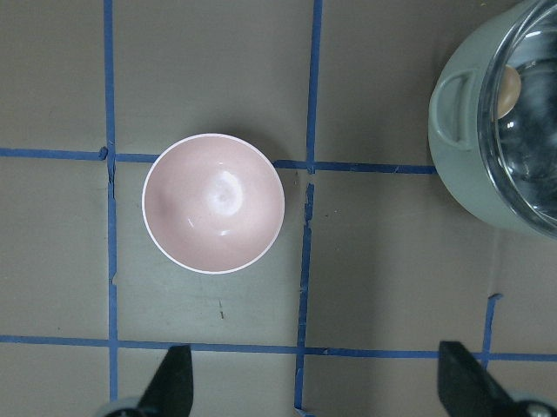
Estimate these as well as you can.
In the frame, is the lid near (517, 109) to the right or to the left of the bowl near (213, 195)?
Right.
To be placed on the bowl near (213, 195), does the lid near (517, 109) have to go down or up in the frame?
Down.
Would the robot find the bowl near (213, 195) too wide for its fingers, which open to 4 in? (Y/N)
Y.
